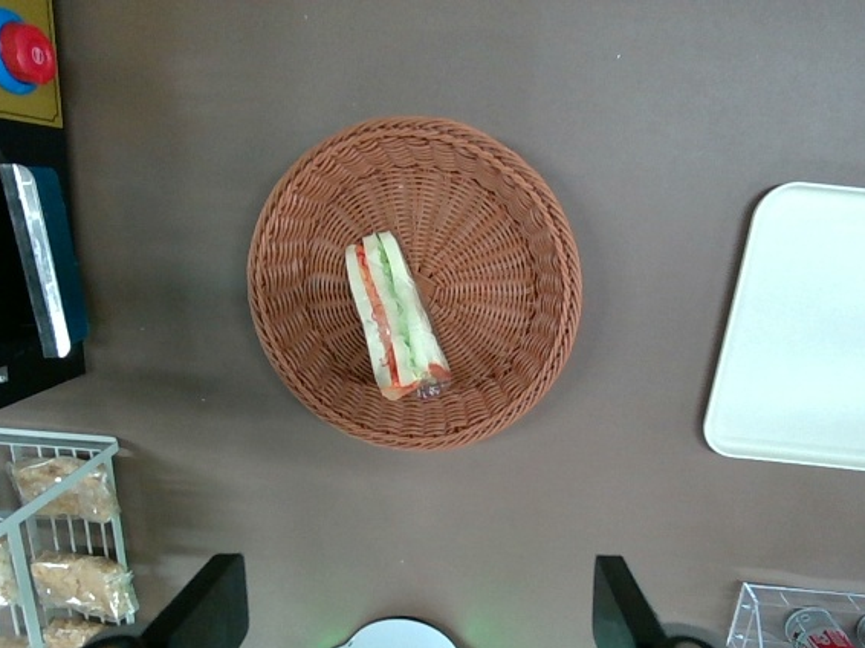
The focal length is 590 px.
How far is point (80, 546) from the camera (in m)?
0.667
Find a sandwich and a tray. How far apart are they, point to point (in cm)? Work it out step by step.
Sandwich: at (396, 312), depth ≈ 48.9 cm
Tray: at (847, 321), depth ≈ 55.1 cm
Difference in the image plane ≈ 41.4 cm
Depth difference = 55.1 − 48.9 = 6.2 cm
Distance = √(difference in the image plane² + depth difference²) = √(41.4² + 6.2²) = 41.9 cm
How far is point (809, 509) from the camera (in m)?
0.619
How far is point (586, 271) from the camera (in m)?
0.554
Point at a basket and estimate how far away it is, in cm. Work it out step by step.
Location: (495, 199)
Edges: (248, 283), (581, 283)
Apparent size = 581 − 248 = 333 px
Actual size ≈ 29.1 cm
Distance from the camera = focal length × actual size / apparent size = 590 × 29.1 / 333 = 51.6 cm
